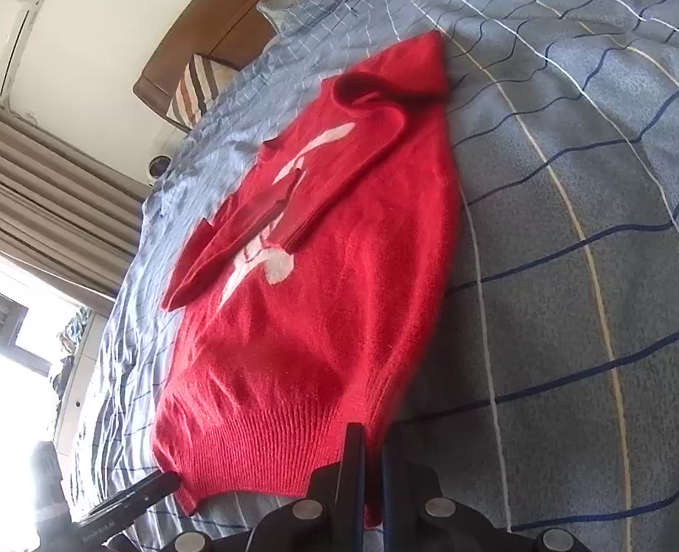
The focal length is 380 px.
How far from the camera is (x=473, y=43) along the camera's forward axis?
0.289m

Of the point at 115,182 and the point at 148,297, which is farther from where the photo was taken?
the point at 115,182

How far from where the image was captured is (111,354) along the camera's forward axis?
2.725 ft

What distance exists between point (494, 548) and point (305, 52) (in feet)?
3.898

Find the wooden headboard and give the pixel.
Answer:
(242,19)

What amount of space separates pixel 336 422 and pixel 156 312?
21.09 inches

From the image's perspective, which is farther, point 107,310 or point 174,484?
point 107,310

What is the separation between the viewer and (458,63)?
287 millimetres

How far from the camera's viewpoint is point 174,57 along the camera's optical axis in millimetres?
1658

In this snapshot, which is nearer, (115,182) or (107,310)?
(107,310)

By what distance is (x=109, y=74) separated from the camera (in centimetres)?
174.3

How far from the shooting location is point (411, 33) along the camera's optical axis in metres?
0.390

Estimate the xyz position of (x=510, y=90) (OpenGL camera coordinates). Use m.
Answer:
(0.108, 0.127, -0.210)

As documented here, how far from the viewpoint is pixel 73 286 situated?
1.878 m

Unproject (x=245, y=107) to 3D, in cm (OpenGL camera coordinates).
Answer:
(-32.9, 59.0, -119.2)

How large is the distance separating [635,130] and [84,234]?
2.599 m

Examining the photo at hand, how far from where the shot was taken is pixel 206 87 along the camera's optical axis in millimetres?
1706

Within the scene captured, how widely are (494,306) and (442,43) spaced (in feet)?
1.013
